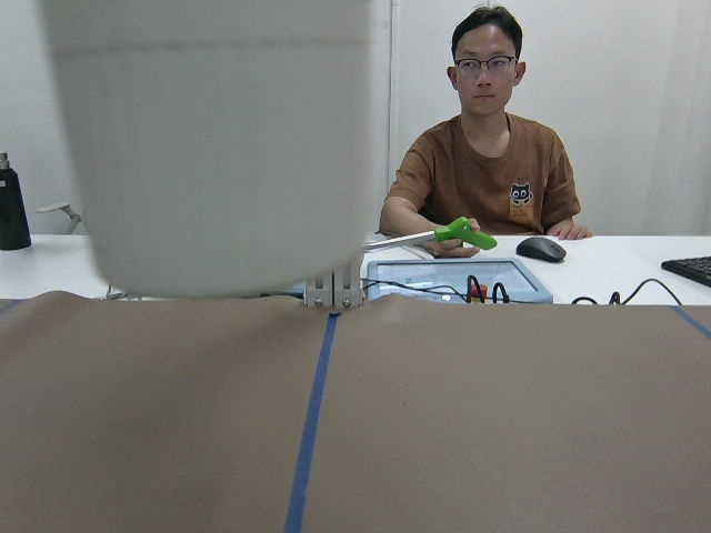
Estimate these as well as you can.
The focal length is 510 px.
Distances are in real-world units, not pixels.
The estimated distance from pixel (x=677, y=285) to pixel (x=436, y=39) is 171.6 centimetres.
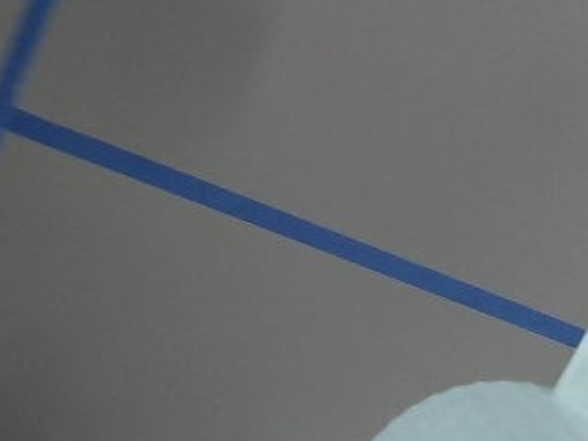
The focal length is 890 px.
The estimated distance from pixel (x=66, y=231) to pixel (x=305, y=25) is 13.2 centimetres.
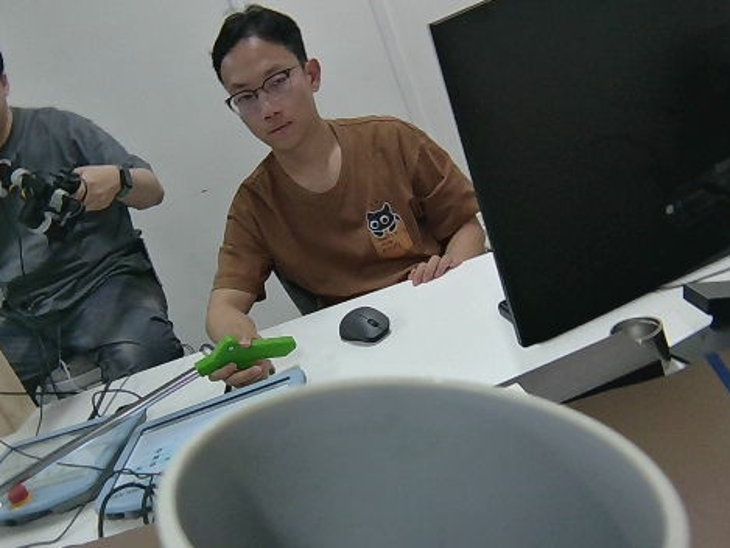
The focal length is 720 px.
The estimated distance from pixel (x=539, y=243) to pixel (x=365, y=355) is 52.1 centimetres.
